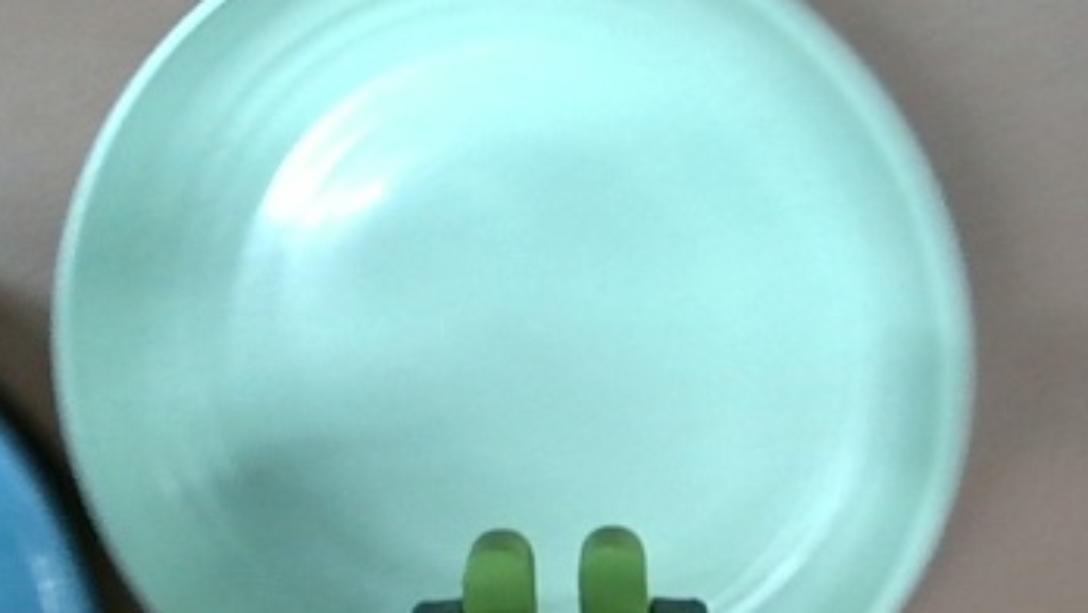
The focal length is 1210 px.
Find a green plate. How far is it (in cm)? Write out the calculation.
Location: (501, 214)
Edges: (57, 319), (963, 296)
Apparent span = √((963 − 57)² + (319 − 296)²) = 906 px
True span ≈ 19.6 cm
Distance = focal length × true span / apparent span = 1210 × 19.6 / 906 = 26.2 cm
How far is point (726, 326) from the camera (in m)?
0.27
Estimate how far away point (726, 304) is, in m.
0.27
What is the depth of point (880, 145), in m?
0.24
